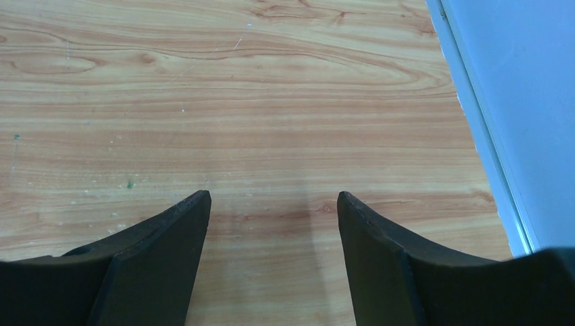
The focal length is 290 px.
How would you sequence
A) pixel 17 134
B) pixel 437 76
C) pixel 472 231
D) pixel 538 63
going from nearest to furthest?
pixel 17 134, pixel 472 231, pixel 437 76, pixel 538 63

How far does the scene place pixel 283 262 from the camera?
17.7cm

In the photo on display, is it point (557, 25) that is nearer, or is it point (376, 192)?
point (376, 192)

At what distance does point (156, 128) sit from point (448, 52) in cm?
29.8

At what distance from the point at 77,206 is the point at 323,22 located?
0.23m

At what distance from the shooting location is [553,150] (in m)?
0.28

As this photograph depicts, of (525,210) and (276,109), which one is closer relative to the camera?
(276,109)

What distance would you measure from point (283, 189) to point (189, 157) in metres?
0.06

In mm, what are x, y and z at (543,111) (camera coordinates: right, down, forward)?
(254, -49, 283)

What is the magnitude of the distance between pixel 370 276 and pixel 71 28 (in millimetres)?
232

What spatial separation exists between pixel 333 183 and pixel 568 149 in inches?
9.41

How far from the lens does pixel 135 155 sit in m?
0.17

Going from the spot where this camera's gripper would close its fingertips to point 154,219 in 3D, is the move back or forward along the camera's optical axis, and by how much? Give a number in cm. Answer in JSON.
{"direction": "back", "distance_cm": 4.5}

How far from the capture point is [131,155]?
175 millimetres

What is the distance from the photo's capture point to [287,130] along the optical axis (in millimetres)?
208

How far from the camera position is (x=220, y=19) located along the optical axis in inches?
8.86

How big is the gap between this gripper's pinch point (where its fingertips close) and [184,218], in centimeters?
4.8

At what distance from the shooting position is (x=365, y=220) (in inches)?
4.18

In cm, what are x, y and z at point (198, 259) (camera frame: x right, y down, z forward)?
(-4.0, 4.6, 13.5)

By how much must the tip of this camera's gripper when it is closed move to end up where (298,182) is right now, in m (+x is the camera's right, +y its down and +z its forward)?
(0.015, -0.005, 0.047)

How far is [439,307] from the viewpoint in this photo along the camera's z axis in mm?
59

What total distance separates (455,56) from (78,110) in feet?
1.14

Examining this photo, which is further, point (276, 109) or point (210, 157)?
point (276, 109)

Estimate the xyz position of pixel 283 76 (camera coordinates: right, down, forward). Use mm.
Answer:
(-1, -65, 222)

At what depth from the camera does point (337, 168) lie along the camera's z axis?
208 millimetres

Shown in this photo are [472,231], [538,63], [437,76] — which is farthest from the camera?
[538,63]

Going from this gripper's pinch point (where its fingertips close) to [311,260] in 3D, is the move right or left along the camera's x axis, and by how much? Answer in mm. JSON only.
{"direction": "right", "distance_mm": 23}
